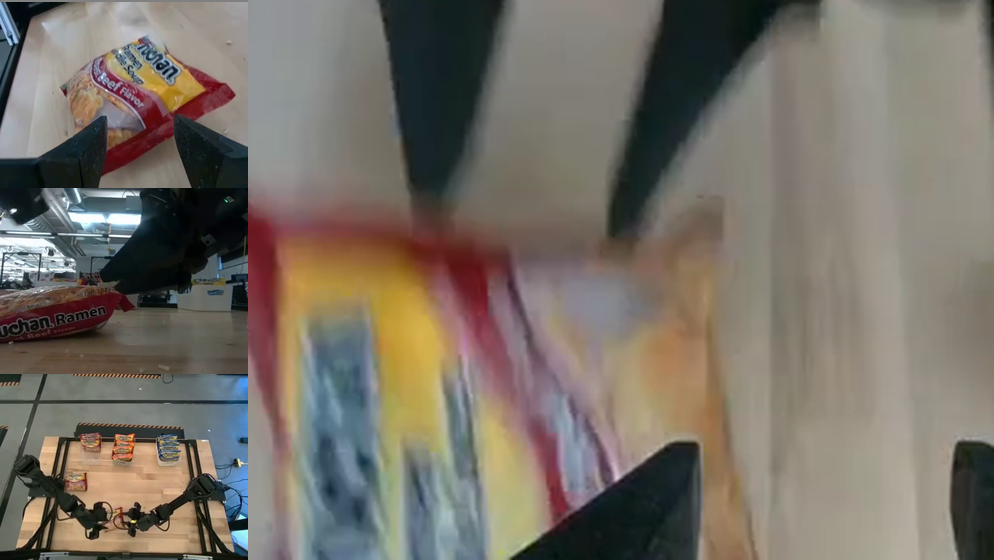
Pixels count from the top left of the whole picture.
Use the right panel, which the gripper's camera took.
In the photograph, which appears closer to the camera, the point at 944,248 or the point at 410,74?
the point at 410,74

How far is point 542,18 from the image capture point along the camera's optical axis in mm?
282

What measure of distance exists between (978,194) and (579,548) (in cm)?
25.6

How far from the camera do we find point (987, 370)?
0.829 feet

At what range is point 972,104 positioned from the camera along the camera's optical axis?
299 millimetres

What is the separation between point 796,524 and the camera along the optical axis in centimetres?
22.3

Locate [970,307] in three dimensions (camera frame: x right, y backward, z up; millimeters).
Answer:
(122, -262, -9)

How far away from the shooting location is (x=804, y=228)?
0.264 m

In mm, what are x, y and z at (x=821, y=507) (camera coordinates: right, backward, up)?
(60, -226, -68)

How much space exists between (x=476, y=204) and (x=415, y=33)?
67 mm

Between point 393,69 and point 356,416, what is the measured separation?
80 mm

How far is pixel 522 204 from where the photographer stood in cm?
25.3

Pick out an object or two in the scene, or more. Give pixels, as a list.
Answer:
- packet (461, 461)

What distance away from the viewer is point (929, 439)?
24.0 centimetres

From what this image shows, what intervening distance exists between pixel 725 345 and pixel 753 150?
73 millimetres

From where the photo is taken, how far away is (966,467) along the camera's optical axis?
0.092m

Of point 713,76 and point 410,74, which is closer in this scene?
point 713,76

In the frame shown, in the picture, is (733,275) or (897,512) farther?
(733,275)
